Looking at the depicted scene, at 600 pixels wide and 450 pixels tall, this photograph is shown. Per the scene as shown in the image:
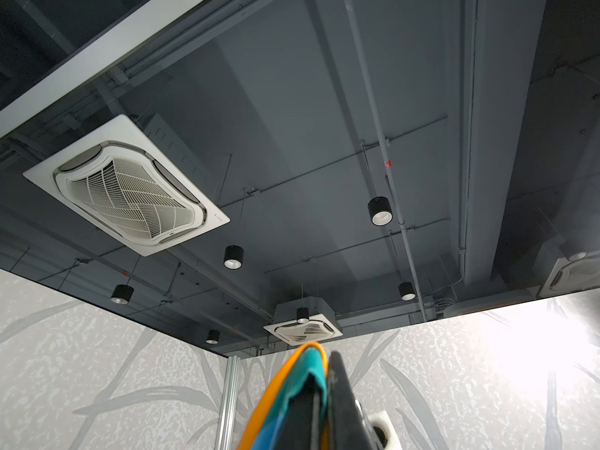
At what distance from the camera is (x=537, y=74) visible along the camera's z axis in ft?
6.68

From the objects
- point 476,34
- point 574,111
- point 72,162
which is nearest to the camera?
point 476,34

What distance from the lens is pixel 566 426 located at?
45.9cm

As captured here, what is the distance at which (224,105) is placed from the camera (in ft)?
7.56

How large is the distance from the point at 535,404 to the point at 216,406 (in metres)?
0.79

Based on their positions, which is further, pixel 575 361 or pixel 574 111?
pixel 574 111

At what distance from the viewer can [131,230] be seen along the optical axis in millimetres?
2119

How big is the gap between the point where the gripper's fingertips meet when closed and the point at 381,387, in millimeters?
670

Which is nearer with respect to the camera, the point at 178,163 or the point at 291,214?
the point at 178,163

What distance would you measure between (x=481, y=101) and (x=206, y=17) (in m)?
1.84

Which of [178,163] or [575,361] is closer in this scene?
[575,361]

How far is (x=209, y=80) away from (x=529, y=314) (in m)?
2.46

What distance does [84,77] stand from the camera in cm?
126.5

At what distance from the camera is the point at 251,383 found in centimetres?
79.5

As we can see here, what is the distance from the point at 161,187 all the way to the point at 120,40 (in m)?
0.87

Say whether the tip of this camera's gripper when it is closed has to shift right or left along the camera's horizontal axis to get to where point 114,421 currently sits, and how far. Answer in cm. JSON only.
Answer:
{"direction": "left", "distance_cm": 37.2}

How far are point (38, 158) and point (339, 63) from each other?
91.71 inches

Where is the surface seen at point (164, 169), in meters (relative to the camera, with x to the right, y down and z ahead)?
(-0.897, -0.346, 1.748)

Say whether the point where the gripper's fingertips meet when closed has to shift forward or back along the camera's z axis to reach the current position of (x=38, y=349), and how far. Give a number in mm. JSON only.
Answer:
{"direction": "forward", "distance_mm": 367}

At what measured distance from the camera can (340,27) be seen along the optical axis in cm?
188.3

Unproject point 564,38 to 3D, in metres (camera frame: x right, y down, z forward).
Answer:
(2.110, -1.391, 1.858)

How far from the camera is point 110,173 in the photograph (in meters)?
1.74

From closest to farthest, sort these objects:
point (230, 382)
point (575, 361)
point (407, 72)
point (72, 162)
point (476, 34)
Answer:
point (575, 361), point (230, 382), point (476, 34), point (72, 162), point (407, 72)

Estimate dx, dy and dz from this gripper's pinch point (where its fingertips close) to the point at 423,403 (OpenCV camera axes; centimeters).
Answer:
(28.8, 34.4, 48.4)

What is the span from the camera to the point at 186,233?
2.17 metres

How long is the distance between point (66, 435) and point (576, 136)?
3.95 metres

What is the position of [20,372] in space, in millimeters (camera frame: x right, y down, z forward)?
(-443, 219, 436)
